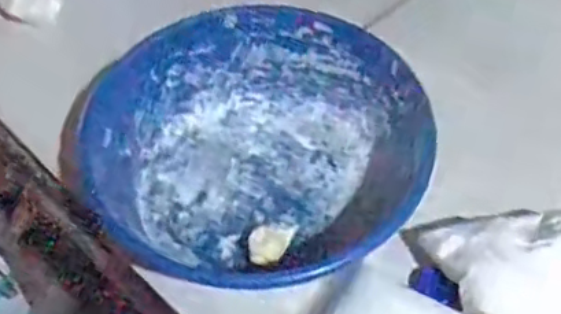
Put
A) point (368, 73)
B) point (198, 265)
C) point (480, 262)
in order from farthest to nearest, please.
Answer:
point (368, 73) → point (198, 265) → point (480, 262)

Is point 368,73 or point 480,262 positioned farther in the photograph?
point 368,73

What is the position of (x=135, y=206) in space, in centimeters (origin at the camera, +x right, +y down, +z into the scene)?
(-11.7, 4.0, 62.6)

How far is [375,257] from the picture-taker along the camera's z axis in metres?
0.592

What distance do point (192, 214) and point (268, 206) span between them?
61mm

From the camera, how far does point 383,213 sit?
0.610 meters

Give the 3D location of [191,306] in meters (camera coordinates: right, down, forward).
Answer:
(-0.066, 0.111, 0.577)

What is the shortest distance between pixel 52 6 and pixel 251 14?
0.241 metres

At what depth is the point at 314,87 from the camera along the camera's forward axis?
67.8 centimetres

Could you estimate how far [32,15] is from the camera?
776 mm

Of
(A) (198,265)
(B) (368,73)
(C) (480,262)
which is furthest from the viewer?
(B) (368,73)

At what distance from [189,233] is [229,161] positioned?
0.076 m

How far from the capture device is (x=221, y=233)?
616 millimetres

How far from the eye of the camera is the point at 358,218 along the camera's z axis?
611mm

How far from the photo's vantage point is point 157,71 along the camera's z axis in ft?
2.113

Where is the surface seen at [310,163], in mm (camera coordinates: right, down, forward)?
(25, 6, 656)

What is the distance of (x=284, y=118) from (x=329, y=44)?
7.6 centimetres

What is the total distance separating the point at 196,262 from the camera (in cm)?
60.0

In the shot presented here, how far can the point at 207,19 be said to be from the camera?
0.654m

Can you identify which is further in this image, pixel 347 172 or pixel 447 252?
pixel 347 172
